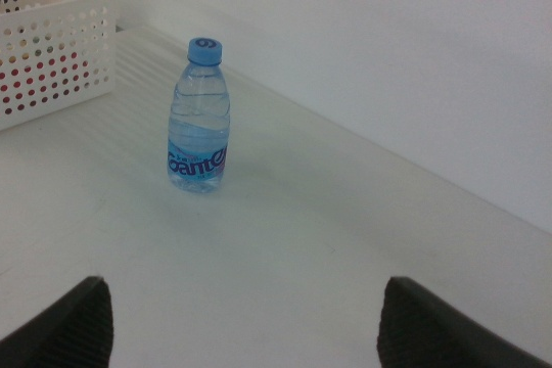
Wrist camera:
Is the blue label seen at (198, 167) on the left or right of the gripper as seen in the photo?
Going by the photo, left.

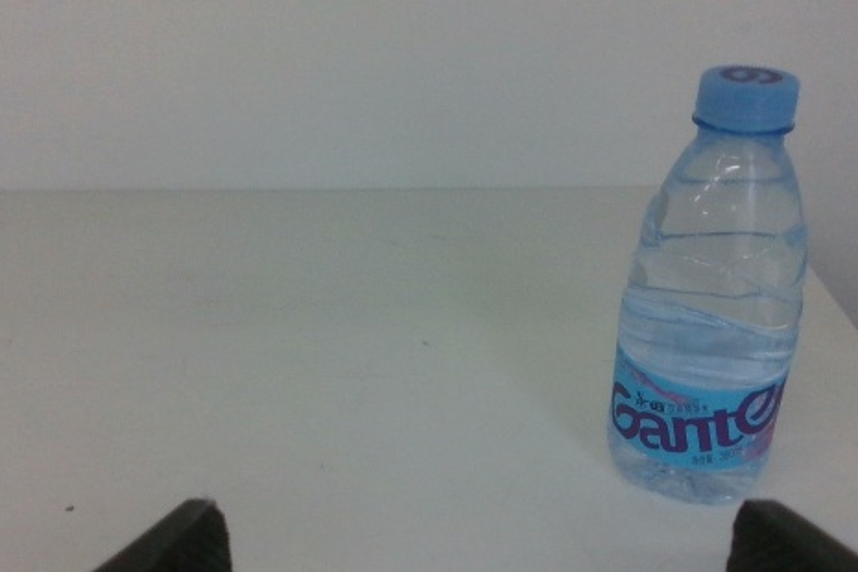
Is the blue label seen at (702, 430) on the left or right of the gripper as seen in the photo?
Going by the photo, right.

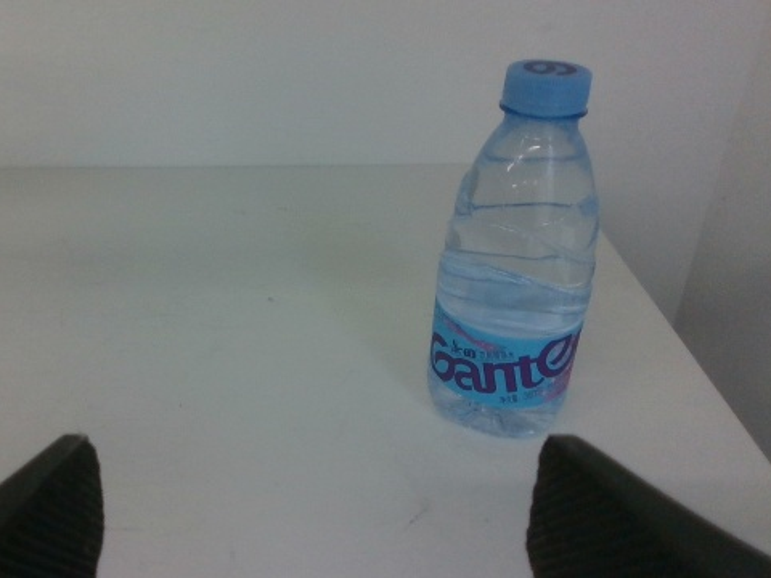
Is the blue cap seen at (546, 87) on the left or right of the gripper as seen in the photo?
Going by the photo, right.

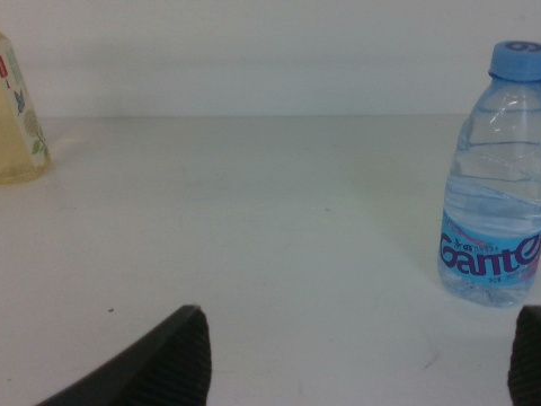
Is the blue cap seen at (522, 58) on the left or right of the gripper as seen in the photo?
Going by the photo, right.

